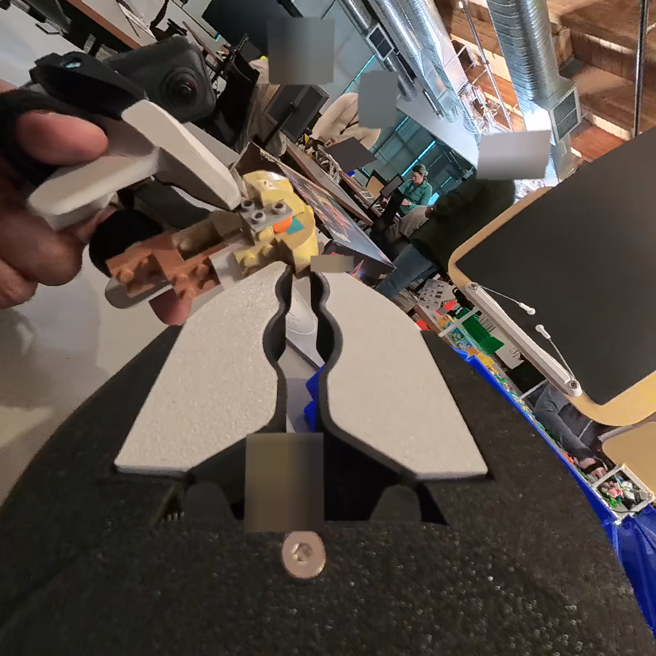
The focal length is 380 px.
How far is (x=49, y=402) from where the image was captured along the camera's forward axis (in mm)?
182

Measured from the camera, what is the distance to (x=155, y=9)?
11.088ft

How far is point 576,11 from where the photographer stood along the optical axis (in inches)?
126.41

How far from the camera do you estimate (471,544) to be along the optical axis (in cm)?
5.7

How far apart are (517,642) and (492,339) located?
2.240m

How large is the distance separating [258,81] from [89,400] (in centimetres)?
242.1

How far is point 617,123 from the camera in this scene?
4.052 m

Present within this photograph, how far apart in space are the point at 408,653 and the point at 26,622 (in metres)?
0.043

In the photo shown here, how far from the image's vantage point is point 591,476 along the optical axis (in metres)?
1.778

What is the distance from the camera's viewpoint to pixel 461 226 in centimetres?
208.4

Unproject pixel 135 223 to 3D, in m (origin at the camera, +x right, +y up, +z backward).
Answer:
(-0.096, 0.053, -0.175)

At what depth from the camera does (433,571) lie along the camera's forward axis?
0.053m

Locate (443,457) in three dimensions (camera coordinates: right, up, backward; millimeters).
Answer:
(20, -22, -71)

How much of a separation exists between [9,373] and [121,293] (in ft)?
0.238

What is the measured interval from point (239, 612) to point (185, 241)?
0.122 meters

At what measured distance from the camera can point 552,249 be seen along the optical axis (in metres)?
0.615

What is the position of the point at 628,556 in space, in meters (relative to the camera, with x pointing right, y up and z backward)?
(0.281, -0.211, -0.404)

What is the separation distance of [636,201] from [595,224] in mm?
73
